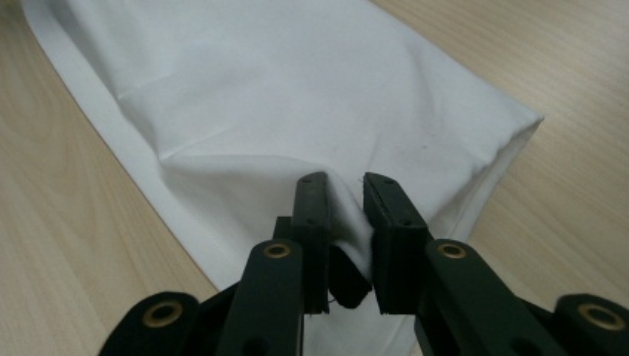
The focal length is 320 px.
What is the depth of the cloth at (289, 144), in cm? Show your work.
Real size ≈ 22.8 cm
Edge pixels: (109, 144), (522, 144)
Size in pixels = 522 - 109 = 413 px
Distance = focal length * real size / size in pixels = 320 * 22.8 / 413 = 17.7 cm
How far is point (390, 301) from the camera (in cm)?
7.7
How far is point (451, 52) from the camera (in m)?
0.217
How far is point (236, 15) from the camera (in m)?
0.216
